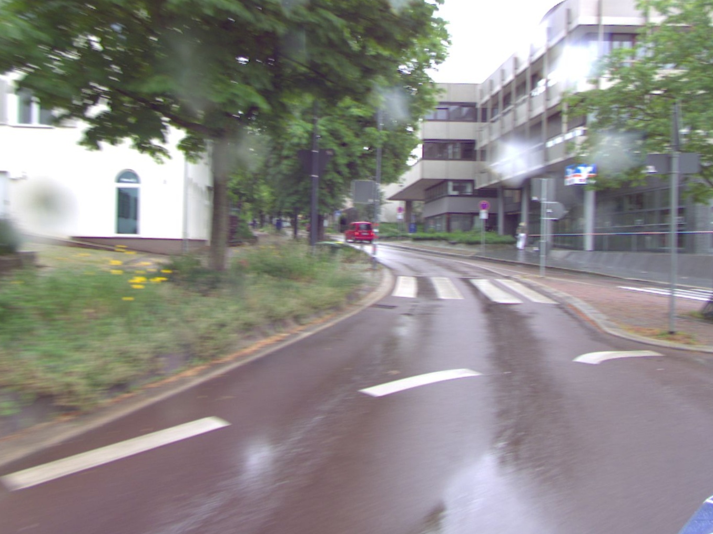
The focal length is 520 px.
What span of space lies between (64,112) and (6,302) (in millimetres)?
3258

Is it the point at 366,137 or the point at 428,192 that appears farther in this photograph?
the point at 428,192

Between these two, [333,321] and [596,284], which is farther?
[596,284]

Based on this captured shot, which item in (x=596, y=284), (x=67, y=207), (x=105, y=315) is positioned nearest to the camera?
(x=105, y=315)

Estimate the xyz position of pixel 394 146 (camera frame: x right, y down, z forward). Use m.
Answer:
(1.54, -4.79, 21.64)

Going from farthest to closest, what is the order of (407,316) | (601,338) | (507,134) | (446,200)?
1. (446,200)
2. (507,134)
3. (407,316)
4. (601,338)

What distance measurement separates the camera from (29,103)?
22.2 ft

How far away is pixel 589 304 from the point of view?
36.4 feet

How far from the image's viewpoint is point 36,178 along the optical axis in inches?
702

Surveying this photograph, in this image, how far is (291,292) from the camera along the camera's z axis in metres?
8.48

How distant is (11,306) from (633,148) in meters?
11.4

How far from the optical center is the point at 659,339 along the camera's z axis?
25.9ft

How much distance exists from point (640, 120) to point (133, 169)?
15.8 meters

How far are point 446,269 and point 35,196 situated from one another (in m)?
15.4

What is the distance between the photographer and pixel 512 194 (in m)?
50.1

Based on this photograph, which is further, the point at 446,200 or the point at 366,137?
the point at 446,200

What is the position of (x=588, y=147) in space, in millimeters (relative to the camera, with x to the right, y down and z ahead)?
(4488, -2265, 10603)

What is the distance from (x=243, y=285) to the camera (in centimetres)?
827

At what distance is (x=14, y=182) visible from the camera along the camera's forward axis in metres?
17.7

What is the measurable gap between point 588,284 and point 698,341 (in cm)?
893

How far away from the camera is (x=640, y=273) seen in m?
22.3

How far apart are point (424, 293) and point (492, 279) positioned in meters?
4.65

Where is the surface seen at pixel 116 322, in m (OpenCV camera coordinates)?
(-2.41, 0.54, 5.06)
